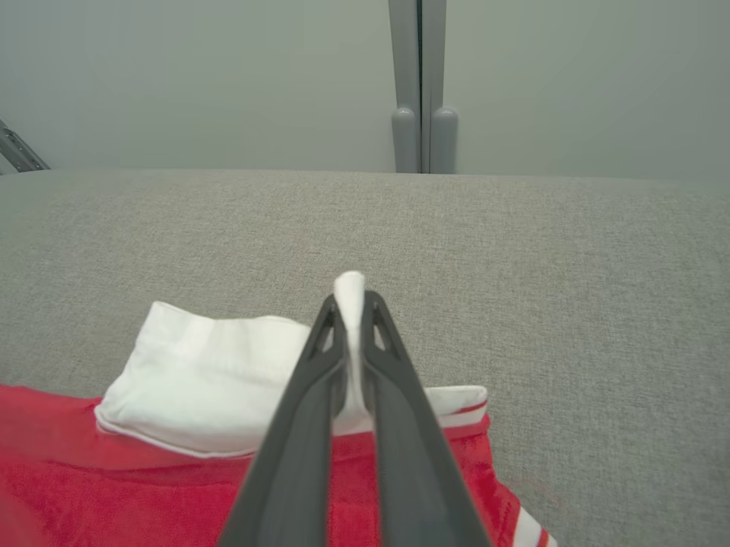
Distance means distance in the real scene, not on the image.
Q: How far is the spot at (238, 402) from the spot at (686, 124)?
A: The distance of the spot at (238, 402) from the spot at (686, 124) is about 680 millimeters.
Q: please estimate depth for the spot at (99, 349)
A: The camera is separated from the spot at (99, 349) by 248 millimeters.
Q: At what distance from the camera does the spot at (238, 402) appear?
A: The spot at (238, 402) has a depth from the camera of 123 millimeters.
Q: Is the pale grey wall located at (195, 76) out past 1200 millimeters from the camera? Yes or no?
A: no
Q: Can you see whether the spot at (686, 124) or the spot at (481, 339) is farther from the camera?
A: For the spot at (686, 124) versus the spot at (481, 339), the deeper object is the spot at (686, 124).
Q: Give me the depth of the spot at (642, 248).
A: The spot at (642, 248) has a depth from the camera of 255 millimeters.
